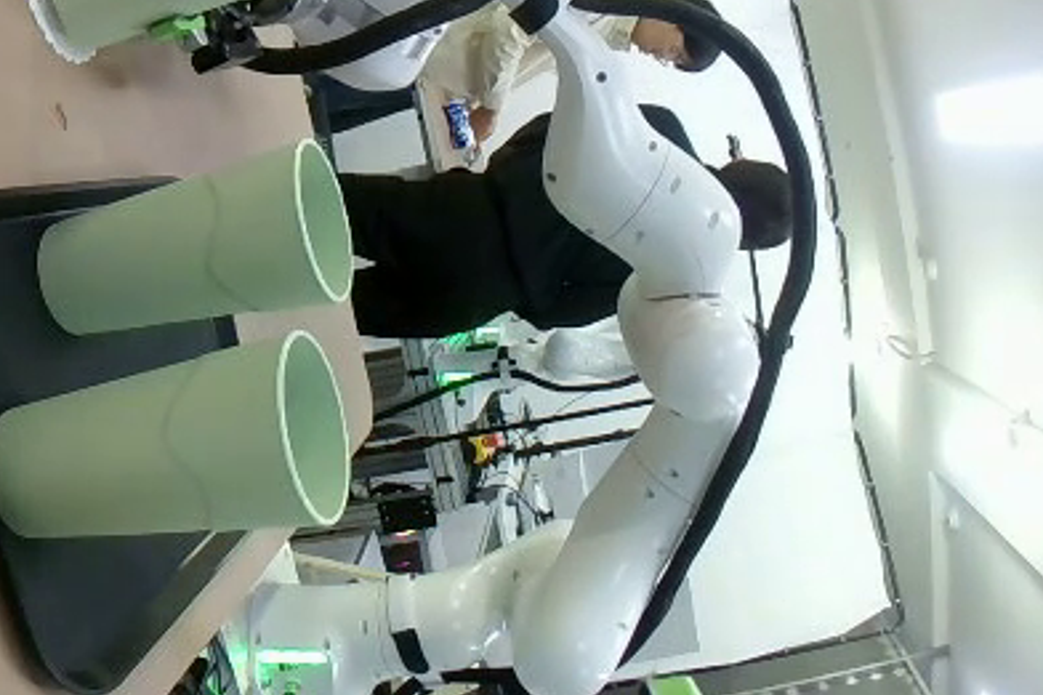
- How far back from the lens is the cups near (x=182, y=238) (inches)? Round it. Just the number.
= 18
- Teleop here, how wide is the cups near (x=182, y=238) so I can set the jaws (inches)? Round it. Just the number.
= 3
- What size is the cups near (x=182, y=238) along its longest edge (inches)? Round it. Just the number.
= 7
